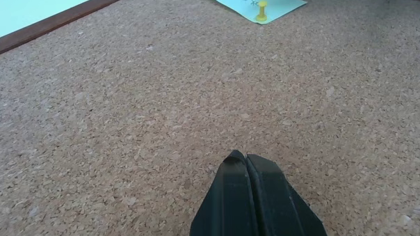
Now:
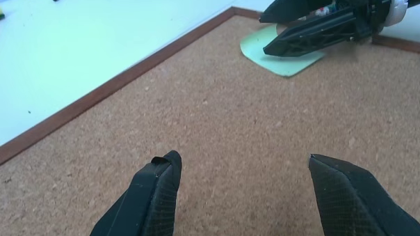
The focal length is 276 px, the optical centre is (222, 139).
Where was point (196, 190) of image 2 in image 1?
[116, 150]
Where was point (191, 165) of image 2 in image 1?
[116, 119]
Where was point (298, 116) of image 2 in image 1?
[264, 63]
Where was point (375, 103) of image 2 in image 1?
[361, 49]
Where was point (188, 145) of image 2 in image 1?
[117, 96]
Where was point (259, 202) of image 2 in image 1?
[199, 165]
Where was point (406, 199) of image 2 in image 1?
[399, 161]
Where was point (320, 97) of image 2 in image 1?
[294, 43]
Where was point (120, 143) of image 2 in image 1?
[29, 93]
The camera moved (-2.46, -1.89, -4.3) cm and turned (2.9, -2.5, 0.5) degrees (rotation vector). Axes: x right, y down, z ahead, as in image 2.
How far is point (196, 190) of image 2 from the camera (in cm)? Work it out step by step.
Same point in image 1: (116, 150)
Lens distortion: small
With the camera's turn undone = (116, 150) rotated by (-2.9, 2.5, -0.5) degrees = (129, 165)
Shift in x = 129 − 196 = -67 px
Pixels from centre = 129 − 222 = -93 px
Depth = (focal length × move right − pixels from centre × move ahead) / shift = (276 × (-2.46) − (-93) × (-4.3)) / (-67) = (-678.96 − 399.9) / (-67) = -1078.86 / (-67) = 16.1 cm
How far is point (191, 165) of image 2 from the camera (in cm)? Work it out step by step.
Same point in image 1: (116, 119)
Lens distortion: small
With the camera's turn undone = (116, 119) rotated by (-2.9, 2.5, -0.5) degrees = (130, 134)
Shift in x = 130 − 191 = -61 px
Pixels from centre = 130 − 222 = -92 px
Depth = (focal length × move right − pixels from centre × move ahead) / shift = (276 × (-2.46) − (-92) × (-4.3)) / (-61) = (-678.96 − 395.6) / (-61) = -1074.56 / (-61) = 17.6 cm
